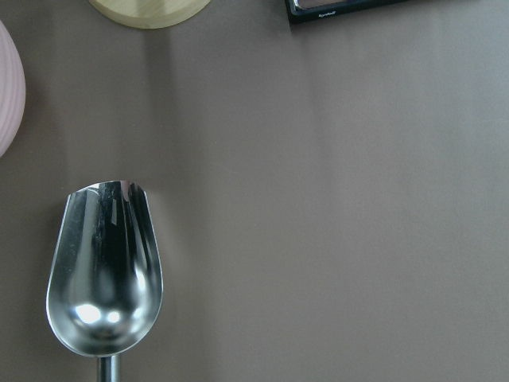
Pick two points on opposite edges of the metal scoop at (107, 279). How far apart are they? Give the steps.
Physical span ≈ 15.2 cm
Endpoints: (93, 356), (126, 180)
Span in the image = √((126 - 93)² + (356 - 180)²) = 179 px
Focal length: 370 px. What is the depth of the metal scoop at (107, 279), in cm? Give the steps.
Distance from the camera = focal length × physical span / span in the image = 370 × 15.2 / 179 = 31.4 cm
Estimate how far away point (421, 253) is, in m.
0.351
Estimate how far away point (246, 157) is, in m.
0.351
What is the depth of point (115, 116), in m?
0.351
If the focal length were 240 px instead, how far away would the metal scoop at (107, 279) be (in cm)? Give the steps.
Distance from the camera = focal length × physical span / span in the image = 240 × 15.2 / 179 = 20.4 cm
